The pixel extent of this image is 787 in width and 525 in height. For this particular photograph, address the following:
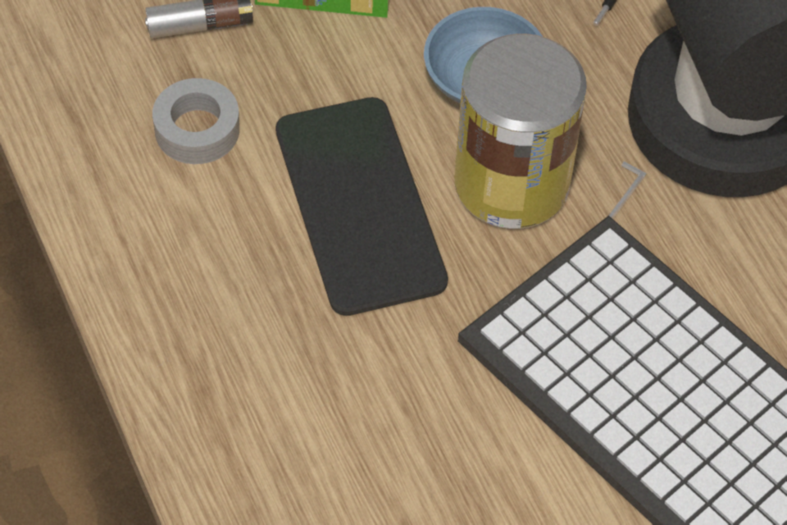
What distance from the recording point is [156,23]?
1.29 m

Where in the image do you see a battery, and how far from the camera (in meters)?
[197, 16], 1.289 meters

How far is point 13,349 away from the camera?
223.4cm

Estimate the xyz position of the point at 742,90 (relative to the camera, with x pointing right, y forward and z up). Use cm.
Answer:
(20.8, 115.4, 10.2)

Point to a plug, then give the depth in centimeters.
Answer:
(605,8), 131.7 centimeters

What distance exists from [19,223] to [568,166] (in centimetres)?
126.7

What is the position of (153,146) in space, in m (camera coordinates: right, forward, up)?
(-0.155, 1.253, 0.075)

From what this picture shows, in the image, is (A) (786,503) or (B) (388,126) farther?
(B) (388,126)

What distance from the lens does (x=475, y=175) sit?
1190 millimetres

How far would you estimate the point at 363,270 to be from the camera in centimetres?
119.5

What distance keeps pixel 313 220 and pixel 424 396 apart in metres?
0.14

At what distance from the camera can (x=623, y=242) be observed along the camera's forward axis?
1200mm

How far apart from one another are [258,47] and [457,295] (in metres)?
0.23

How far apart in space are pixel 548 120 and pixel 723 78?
106 millimetres

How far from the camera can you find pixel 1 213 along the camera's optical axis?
233.6 centimetres

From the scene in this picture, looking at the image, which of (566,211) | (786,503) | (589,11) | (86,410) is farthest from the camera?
(86,410)

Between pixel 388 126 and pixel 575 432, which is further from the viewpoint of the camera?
pixel 388 126

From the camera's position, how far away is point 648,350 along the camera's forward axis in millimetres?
1158

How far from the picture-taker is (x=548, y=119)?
1.13 m
